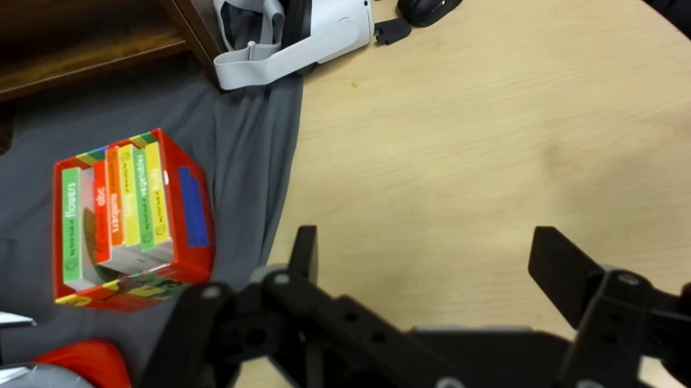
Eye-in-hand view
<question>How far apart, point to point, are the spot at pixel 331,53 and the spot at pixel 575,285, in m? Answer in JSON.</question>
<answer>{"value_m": 0.388}</answer>
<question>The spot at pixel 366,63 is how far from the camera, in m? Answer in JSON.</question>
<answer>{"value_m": 0.497}</answer>
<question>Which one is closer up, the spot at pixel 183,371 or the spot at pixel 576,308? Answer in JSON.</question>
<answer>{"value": "spot at pixel 183,371"}</answer>
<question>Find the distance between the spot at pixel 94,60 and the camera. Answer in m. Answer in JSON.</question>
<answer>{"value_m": 0.437}</answer>
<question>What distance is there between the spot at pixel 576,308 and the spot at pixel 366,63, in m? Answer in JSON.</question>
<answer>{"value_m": 0.423}</answer>
